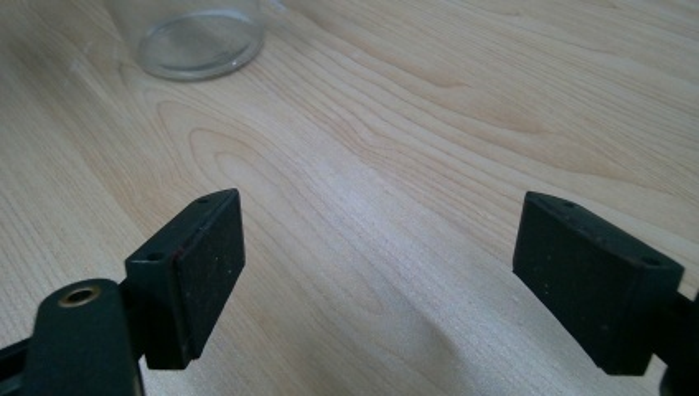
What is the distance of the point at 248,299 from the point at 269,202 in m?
0.04

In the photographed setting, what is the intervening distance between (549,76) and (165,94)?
218mm

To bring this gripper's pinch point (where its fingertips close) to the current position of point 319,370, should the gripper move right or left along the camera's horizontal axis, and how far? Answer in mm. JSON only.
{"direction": "left", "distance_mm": 19}

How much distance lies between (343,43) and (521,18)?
0.420ft

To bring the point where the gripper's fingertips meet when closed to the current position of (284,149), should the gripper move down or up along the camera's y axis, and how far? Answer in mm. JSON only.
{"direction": "up", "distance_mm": 30}

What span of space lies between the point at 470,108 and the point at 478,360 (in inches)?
5.01

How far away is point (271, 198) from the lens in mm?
154

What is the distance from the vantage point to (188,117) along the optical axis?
18.1 centimetres

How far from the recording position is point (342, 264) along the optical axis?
137 mm

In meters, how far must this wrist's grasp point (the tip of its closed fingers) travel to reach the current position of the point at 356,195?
0.04

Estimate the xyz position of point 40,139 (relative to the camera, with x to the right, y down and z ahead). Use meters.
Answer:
(-0.147, -0.028, 0.170)

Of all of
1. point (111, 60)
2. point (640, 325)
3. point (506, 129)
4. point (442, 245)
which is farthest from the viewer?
point (111, 60)

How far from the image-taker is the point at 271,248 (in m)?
0.14

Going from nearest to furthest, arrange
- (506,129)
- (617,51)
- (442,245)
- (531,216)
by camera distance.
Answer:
(531,216) < (442,245) < (506,129) < (617,51)

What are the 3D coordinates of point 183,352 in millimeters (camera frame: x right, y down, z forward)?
(-31, 29, 67)

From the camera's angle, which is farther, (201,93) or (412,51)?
(412,51)

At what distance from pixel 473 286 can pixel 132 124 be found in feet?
0.57

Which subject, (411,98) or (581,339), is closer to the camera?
(581,339)

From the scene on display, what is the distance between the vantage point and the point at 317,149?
0.17m

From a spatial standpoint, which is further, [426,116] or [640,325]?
[426,116]

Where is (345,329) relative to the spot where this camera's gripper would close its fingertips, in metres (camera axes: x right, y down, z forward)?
(-0.010, 0.039, 0.012)

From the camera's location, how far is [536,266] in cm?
8.9

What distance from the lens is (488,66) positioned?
0.700 feet

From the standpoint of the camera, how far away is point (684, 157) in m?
0.18

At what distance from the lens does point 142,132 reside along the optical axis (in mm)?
174

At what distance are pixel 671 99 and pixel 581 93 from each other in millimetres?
50

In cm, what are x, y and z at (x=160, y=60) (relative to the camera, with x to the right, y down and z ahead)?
(-10.1, -7.4, 19.1)
